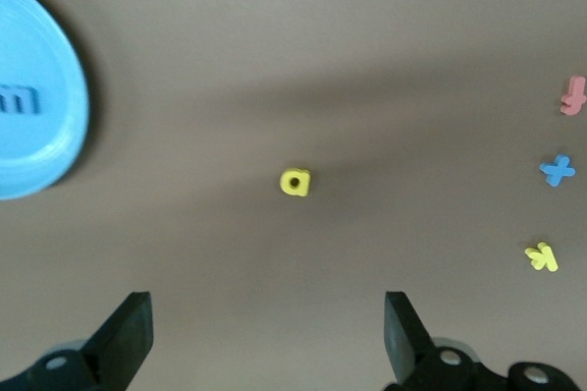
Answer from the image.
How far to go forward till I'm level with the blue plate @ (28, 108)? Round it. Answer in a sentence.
The remaining forward travel before the fingers are even with the blue plate @ (28, 108) is 0.18 m.
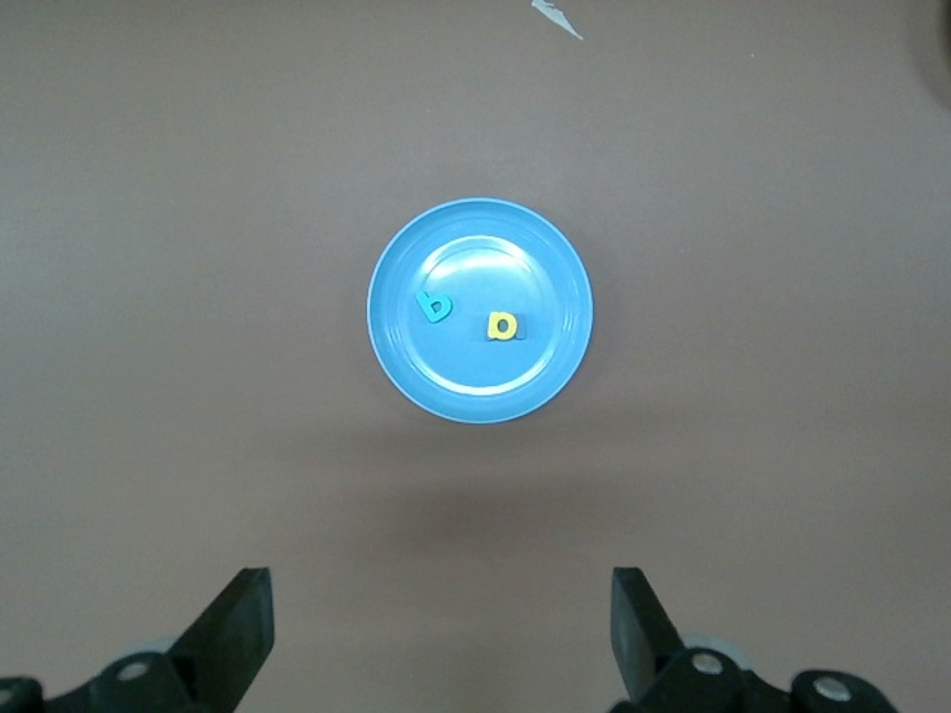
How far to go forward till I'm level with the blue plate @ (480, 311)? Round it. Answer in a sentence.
The remaining forward travel before the fingers are even with the blue plate @ (480, 311) is 0.37 m.
